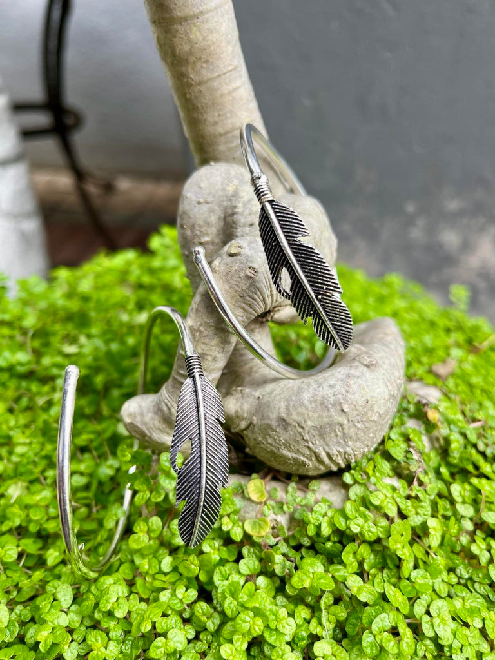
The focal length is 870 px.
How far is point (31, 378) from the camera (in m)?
0.263
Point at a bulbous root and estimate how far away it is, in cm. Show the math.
Pixel: (247, 383)
Edge pixels: (189, 180), (334, 468)
Size in the image = √((334 − 189)² + (468 − 180)²) = 322 px
Physical size ≈ 7.7 cm
Distance = focal length × physical size ÷ size in the image = 870 × 7.7 ÷ 322 = 20.8 cm
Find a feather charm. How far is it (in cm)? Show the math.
Pixel: (202, 454)
Edge pixels: (198, 356), (199, 543)
Size in the image = √((199 − 198)² + (543 − 356)²) = 187 px
Physical size ≈ 4.0 cm
Distance = focal length × physical size ÷ size in the image = 870 × 4.0 ÷ 187 = 18.6 cm
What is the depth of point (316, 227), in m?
0.210
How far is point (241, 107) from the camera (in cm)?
22.9
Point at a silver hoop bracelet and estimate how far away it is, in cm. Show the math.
Pixel: (187, 427)
Edge pixels: (90, 579), (199, 359)
Size in the image = √((199 − 90)² + (579 − 359)²) = 246 px
Physical size ≈ 5.2 cm
Distance = focal length × physical size ÷ size in the image = 870 × 5.2 ÷ 246 = 18.4 cm
